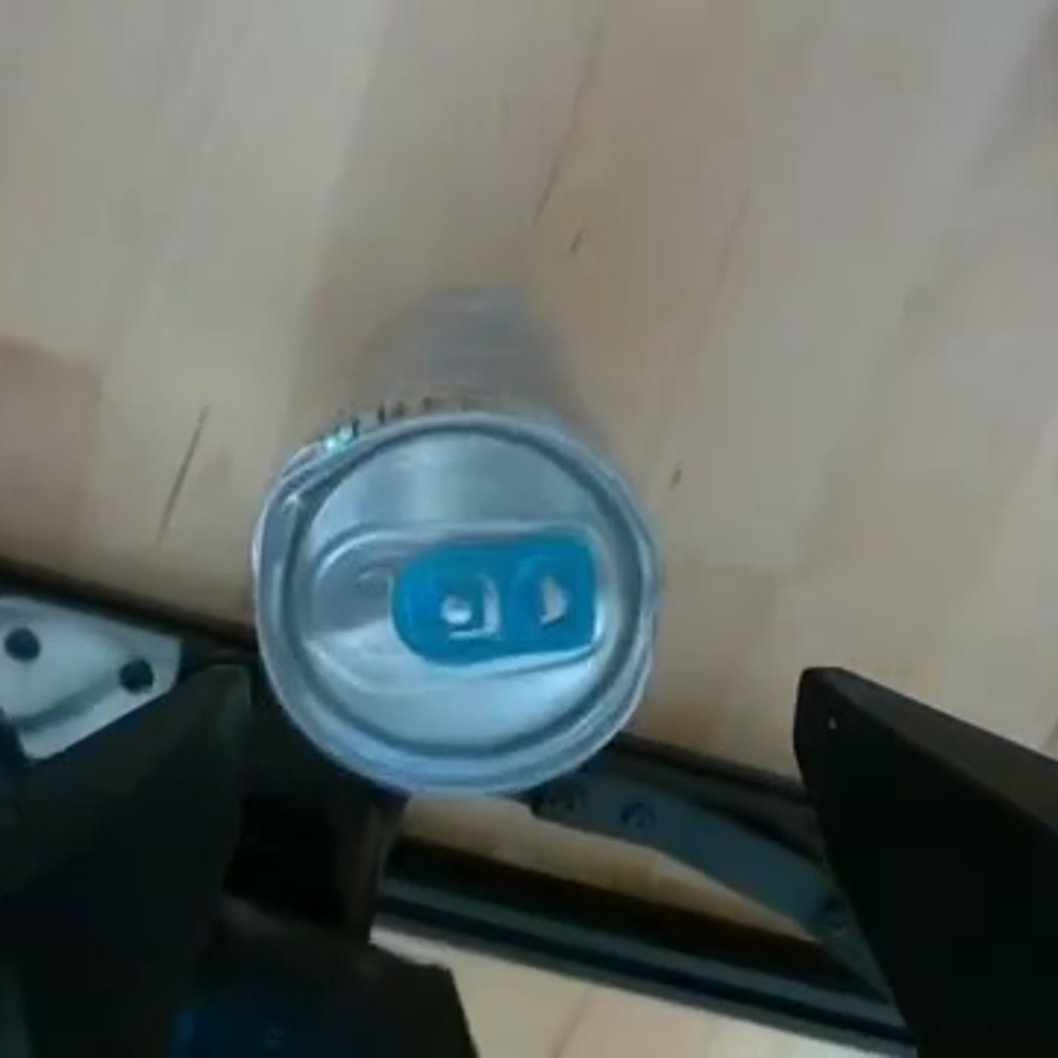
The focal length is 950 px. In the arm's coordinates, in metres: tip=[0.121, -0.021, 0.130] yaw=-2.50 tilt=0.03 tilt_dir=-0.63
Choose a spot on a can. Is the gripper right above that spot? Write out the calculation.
Can: pixel (454, 533)
Where the gripper would land: (513, 665)
Offset right in the image: about -0.007 m
Offset up in the image: about 0.017 m
Image right, in the arm's axes = (cos(yaw), sin(yaw)) = (cos(-2.50), sin(-2.50)) = (-0.801, -0.598)
Image up, in the arm's axes = (-sin(yaw), cos(yaw)) = (0.598, -0.801)
Move = offset right * image right + offset up * image up = -0.007 * (-0.801, -0.598) + 0.017 * (0.598, -0.801) = (0.016, -0.009) m
Target = tip + move = (0.121, -0.021) + (0.016, -0.009) = (0.137, -0.030) m
Length of the move = sqrt(0.016^2 + (-0.009)^2) = 0.018 m
Lined up (within 0.02 m)? 0.018 < 0.02, so yes
